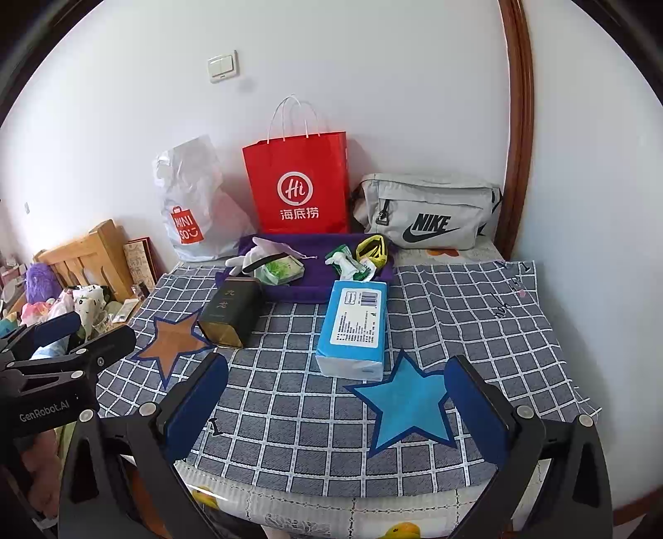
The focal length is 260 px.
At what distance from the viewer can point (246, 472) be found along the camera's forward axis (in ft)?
0.789

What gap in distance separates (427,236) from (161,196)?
0.667 m

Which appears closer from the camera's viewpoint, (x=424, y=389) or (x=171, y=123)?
(x=424, y=389)

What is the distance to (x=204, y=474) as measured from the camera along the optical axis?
0.763 ft

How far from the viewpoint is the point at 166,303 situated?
1.690 ft

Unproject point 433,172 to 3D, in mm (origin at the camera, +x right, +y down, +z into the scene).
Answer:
(269, -306, 630)

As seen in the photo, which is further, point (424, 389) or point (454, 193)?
point (454, 193)

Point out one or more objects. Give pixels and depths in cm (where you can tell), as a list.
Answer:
- purple tray (307, 286)
- blue tissue pack (354, 328): 35.6 cm
- blue star (408, 409): 30.1 cm
- dark green tin (230, 313): 38.9 cm

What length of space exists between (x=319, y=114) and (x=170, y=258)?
0.770m

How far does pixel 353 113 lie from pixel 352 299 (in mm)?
484

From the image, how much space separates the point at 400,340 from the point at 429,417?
0.465 feet

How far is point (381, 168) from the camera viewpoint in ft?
2.098

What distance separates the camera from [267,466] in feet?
0.821

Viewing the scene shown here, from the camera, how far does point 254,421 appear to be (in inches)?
11.93

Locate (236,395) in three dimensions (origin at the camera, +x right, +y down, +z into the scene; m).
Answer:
(-0.150, 0.168, 0.334)

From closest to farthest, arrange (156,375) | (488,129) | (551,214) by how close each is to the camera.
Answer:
(156,375)
(551,214)
(488,129)

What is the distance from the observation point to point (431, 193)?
0.547 metres

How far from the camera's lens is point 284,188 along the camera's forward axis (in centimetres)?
56.9
